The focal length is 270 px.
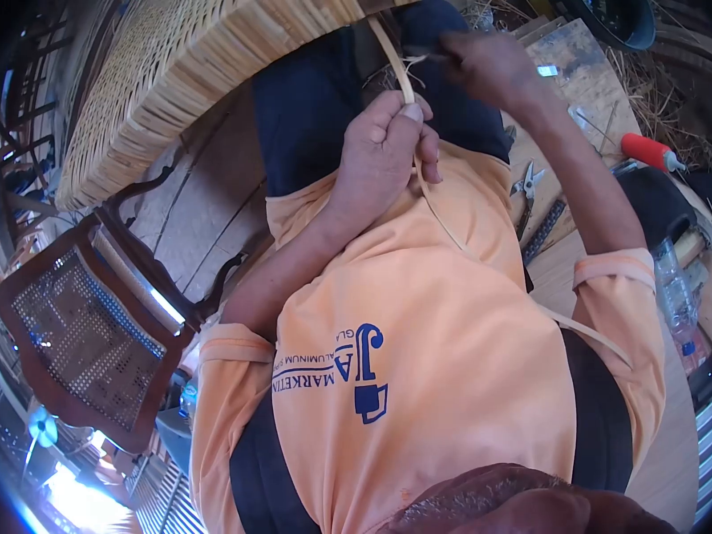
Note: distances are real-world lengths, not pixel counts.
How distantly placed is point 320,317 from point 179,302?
722 mm

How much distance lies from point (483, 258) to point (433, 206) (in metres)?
0.066

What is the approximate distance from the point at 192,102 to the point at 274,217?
0.209 meters

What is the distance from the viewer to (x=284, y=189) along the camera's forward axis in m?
0.340

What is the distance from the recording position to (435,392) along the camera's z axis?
0.150m

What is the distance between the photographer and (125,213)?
111.0 centimetres

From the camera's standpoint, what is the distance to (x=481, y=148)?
1.033ft

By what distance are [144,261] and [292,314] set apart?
0.721 metres

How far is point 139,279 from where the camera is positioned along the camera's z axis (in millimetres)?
633

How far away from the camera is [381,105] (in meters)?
0.186

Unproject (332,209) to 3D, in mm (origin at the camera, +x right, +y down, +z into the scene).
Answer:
(-20, -47, 224)

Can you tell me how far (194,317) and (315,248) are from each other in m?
0.693

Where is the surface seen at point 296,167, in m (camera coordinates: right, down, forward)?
(-0.078, -0.127, 0.330)

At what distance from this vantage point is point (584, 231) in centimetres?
22.3

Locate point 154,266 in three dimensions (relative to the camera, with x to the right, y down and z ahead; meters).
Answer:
(-0.608, 0.002, 0.661)

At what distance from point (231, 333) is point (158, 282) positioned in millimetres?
643

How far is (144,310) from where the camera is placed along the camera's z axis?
0.705 metres

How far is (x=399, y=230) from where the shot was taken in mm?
220
